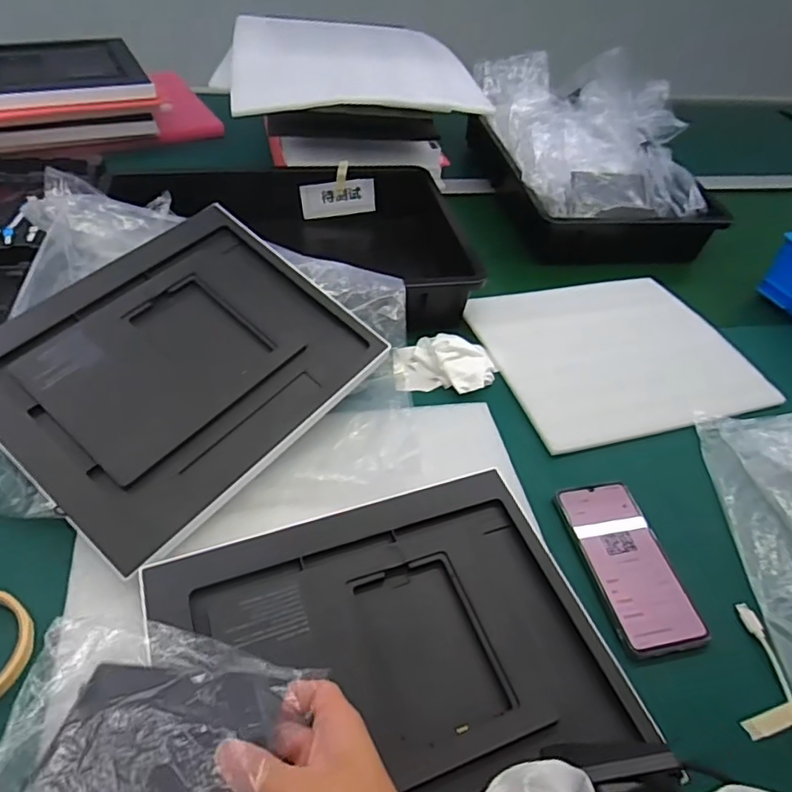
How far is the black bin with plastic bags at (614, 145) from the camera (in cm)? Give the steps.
Edges: (476, 66), (729, 225)
Actual span across the view: about 46.1 cm
Span in the image = sqrt((729 - 476)^2 + (225 - 66)^2) = 299 px
Focal length: about 570 px
Depth = focal length * actual span / span in the image = 570 * 46.1 / 299 = 87.9 cm
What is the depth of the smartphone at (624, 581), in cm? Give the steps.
Edges: (582, 488), (673, 653)
Actual span across the view: about 16.2 cm
Span in the image = sqrt((673 - 582)^2 + (653 - 488)^2) = 188 px
Depth = focal length * actual span / span in the image = 570 * 16.2 / 188 = 49.1 cm
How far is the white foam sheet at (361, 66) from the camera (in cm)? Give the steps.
Edges: (229, 94), (486, 96)
Actual span across the view: about 36.8 cm
Span in the image = sqrt((486 - 229)^2 + (96 - 94)^2) = 257 px
Depth = focal length * actual span / span in the image = 570 * 36.8 / 257 = 81.6 cm
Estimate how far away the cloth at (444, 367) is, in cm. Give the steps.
Edges: (393, 362), (495, 366)
Actual span across the view: about 11.2 cm
Span in the image = sqrt((495 - 393)^2 + (366 - 362)^2) = 102 px
Depth = focal length * actual span / span in the image = 570 * 11.2 / 102 = 62.6 cm
